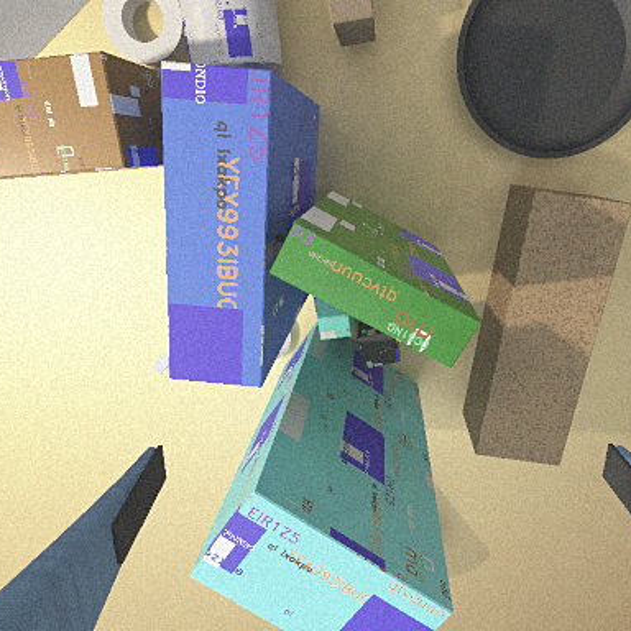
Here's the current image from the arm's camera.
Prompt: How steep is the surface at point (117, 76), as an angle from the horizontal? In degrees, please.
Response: Approx. 90°.

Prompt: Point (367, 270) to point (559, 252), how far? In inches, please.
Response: Approx. 7.5 inches.

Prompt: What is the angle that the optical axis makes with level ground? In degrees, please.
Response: Approx. 71°.

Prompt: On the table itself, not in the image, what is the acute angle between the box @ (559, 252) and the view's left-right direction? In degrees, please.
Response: Approx. 84°.

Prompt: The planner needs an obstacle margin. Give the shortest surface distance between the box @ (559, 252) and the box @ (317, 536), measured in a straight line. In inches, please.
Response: Approx. 1.8 inches.

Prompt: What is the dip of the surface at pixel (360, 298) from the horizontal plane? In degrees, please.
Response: Approx. 0°.

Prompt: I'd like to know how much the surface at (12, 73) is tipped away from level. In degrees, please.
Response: Approx. 0°.

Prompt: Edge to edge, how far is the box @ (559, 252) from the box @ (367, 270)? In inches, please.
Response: Approx. 1.9 inches.

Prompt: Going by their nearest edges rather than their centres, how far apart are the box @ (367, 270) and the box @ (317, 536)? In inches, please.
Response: Approx. 3.0 inches.

